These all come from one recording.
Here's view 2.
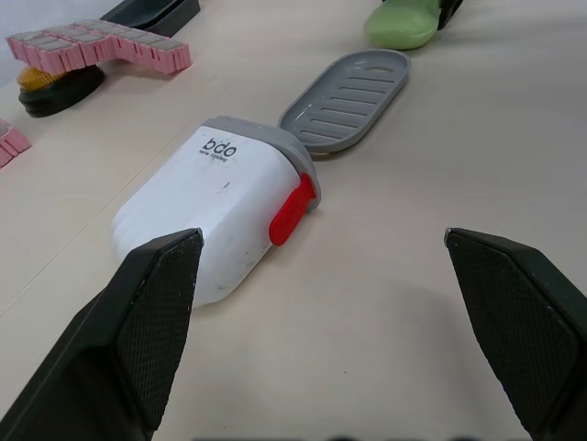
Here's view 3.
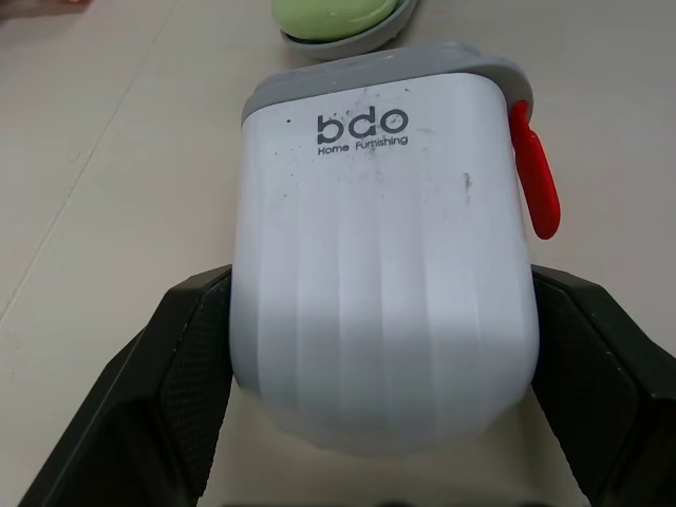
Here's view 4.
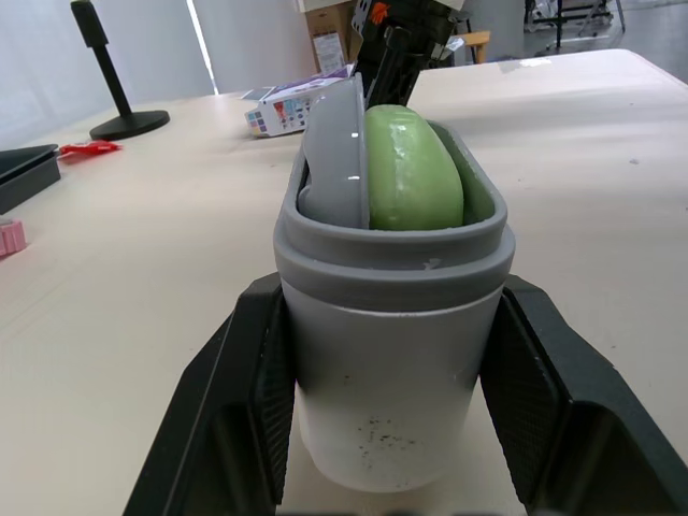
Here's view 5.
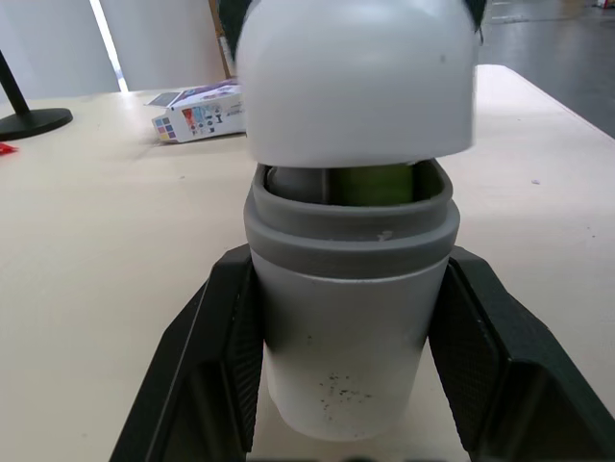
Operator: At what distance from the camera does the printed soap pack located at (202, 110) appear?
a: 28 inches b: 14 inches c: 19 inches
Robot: b
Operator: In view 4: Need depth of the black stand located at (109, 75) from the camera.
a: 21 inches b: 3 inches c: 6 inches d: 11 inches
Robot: a
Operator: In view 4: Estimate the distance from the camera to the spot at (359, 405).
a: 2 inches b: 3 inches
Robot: b
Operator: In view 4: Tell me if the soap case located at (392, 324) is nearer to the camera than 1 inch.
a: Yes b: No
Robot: b
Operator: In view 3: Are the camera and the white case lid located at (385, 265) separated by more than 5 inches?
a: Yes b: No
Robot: b
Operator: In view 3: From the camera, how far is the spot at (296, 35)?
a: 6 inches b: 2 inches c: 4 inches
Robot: a
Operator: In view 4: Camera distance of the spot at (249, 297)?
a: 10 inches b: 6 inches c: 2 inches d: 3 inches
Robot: d
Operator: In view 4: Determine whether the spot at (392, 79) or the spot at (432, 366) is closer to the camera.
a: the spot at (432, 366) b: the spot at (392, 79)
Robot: a
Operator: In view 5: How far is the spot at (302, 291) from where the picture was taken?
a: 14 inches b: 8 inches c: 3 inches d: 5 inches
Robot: c
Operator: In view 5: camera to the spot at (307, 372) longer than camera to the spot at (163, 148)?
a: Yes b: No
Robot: b
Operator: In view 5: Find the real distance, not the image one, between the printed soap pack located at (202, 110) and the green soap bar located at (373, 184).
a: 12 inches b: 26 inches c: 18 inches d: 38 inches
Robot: a
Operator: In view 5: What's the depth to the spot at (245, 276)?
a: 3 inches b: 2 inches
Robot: a
